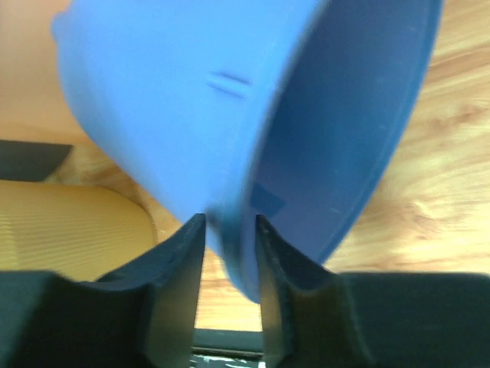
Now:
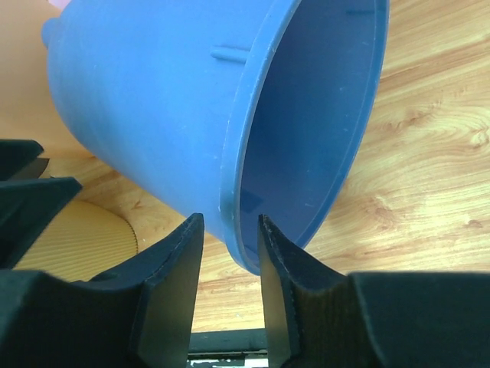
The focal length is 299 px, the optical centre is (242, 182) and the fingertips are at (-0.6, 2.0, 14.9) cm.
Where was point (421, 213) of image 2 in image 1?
[468, 225]
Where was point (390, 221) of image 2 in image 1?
[429, 231]
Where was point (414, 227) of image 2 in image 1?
[458, 240]
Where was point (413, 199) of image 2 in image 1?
[459, 208]
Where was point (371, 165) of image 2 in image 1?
[411, 167]
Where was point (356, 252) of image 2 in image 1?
[388, 262]
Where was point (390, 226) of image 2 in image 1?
[430, 237]
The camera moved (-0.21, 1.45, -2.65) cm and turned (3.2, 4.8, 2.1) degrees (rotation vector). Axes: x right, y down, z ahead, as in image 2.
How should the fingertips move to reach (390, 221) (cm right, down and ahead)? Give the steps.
Same point in image 1: (429, 231)
Lens distortion: small
With the camera's turn undone = (429, 231) rotated by (-3.2, -4.8, -2.1) degrees = (399, 239)
Disparity in y = 239 - 221 = 18 px
Pixels from centre = 239 - 182 = 57 px
Depth = (focal length · move down - pixels from centre · move ahead) / disparity = (299 · 1.45 - 57 · (-2.65)) / 18 = (433.55 - (-151.05)) / 18 = 584.6 / 18 = 32.5 cm
Right of the camera = (x - centre x) · depth / focal length = (390 - 242) · 32.5 / 299 = 16.1 cm
Down from the camera = (y - centre y) · depth / focal length = (221 - 182) · 32.5 / 299 = 4.2 cm
Offset = (right, down, depth) - fingertips = (16.1, 4.2, 32.5) - (-0.6, 2.0, 14.9) = (16.7, 2.2, 17.6) cm
Between the fingers? no
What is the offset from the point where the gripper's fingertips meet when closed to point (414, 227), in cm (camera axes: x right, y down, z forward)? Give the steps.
Same point in image 1: (458, 240)
Lens distortion: small
With the camera's turn undone = (458, 240) rotated by (-3.2, -4.8, -2.1) degrees = (426, 247)
Disparity in y = 247 - 227 = 20 px
Pixels from centre = 247 - 182 = 65 px
Depth = (focal length · move down - pixels from centre · move ahead) / disparity = (299 · 1.45 - 65 · (-2.65)) / 20 = (433.55 - (-172.25)) / 20 = 605.8 / 20 = 30.3 cm
Right of the camera ≈ 17.6 cm
Down from the camera ≈ 4.6 cm
Offset = (right, down, depth) - fingertips = (17.6, 4.6, 30.3) - (-0.6, 2.0, 14.9) = (18.2, 2.6, 15.4) cm
Between the fingers? no
